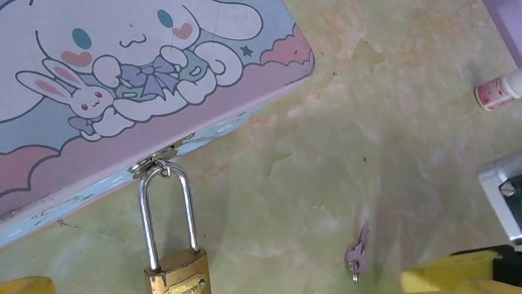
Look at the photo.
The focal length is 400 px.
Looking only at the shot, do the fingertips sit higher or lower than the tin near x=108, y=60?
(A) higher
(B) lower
(B) lower
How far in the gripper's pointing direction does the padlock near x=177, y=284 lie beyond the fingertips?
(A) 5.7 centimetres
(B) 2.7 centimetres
(A) 5.7 centimetres
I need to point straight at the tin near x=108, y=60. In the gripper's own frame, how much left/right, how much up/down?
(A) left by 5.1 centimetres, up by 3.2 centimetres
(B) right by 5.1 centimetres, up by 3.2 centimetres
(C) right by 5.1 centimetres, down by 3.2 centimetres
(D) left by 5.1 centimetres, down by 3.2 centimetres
(A) left by 5.1 centimetres, up by 3.2 centimetres
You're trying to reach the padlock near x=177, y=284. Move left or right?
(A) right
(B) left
(B) left
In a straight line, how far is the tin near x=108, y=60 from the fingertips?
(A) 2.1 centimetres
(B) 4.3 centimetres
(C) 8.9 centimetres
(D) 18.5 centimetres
(C) 8.9 centimetres
